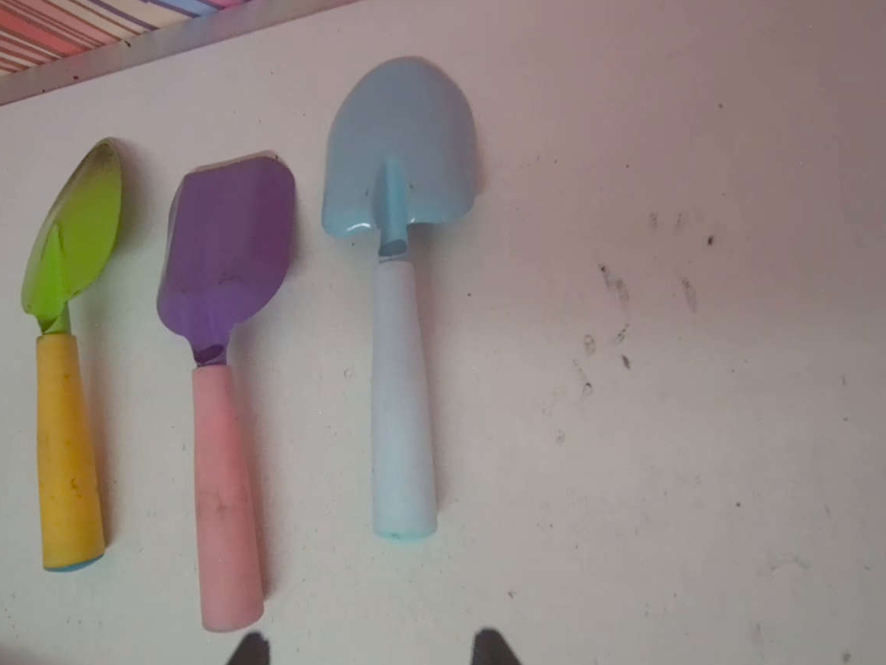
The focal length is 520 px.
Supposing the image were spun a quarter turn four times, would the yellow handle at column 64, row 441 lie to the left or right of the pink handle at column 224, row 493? left
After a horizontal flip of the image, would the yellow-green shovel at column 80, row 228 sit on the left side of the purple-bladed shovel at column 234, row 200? no
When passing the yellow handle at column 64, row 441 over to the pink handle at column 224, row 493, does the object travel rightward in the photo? yes
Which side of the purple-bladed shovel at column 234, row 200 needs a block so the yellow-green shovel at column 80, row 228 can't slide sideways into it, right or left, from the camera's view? left
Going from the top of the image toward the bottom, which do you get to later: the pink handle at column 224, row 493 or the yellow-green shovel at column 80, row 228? the pink handle
